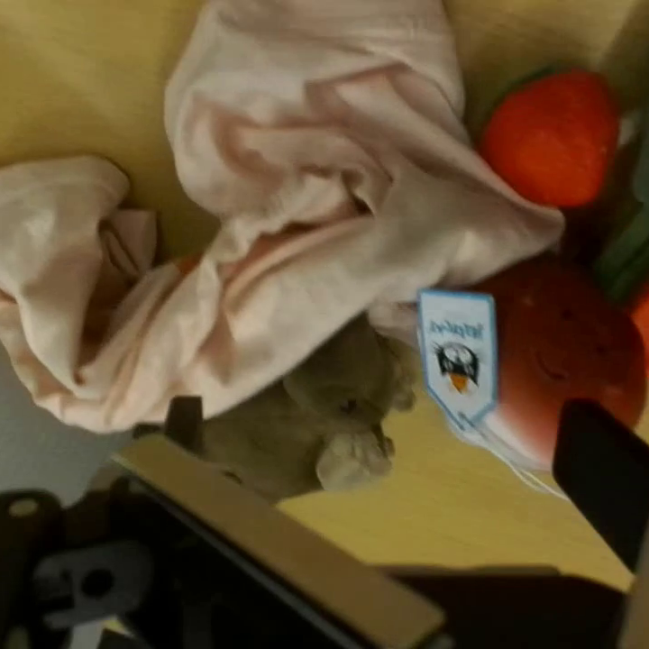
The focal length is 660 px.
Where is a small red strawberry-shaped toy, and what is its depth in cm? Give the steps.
Position in the image: (552, 135)
Opposite edges: (528, 198), (577, 69)
Size in the image = sqrt((577 - 528)**2 + (198 - 69)**2) = 138 px
Actual size ~ 4.5 cm
Depth = focal length * actual size / size in the image = 660 * 4.5 / 138 = 21.5 cm
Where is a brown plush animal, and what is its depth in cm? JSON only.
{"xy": [273, 441], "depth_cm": 30.8}
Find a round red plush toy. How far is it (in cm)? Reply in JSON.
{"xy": [570, 351], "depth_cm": 21.7}
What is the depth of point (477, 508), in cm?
42.2
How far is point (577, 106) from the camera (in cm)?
21.8
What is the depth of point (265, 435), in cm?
30.7
